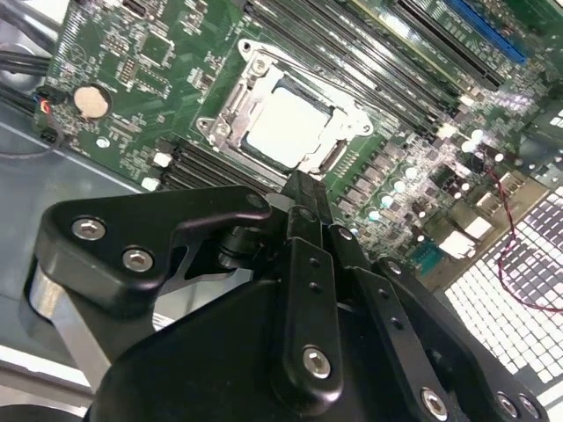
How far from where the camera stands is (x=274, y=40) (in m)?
0.211

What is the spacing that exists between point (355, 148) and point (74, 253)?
21.1cm

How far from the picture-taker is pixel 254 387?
6.1 cm

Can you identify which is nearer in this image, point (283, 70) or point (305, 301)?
point (305, 301)

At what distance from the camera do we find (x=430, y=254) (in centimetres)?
28.5

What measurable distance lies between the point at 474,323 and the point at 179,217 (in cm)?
22.7

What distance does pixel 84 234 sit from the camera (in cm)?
6.9

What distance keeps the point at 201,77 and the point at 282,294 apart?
0.594 feet

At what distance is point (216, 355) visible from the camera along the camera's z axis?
63 mm

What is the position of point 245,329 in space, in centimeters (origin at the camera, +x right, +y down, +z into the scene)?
(-0.7, 2.5, 7.2)

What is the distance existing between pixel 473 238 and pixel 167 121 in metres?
0.233

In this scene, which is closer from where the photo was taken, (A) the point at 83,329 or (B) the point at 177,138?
(A) the point at 83,329

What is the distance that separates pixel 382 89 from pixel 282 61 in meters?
0.067

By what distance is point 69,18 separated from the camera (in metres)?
0.202

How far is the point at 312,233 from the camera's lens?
4.46 inches

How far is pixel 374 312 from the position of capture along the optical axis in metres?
0.085

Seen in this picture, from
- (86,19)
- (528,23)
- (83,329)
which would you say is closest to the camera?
(83,329)

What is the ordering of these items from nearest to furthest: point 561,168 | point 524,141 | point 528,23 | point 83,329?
1. point 83,329
2. point 528,23
3. point 561,168
4. point 524,141

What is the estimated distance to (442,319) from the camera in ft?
0.329

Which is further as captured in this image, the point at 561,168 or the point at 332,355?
the point at 561,168

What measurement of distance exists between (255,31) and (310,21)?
0.034 meters

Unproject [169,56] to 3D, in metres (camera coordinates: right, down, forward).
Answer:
(-0.069, -0.095, 0.214)

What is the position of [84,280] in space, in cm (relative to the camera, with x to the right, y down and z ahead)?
(-3.8, 1.4, 6.6)
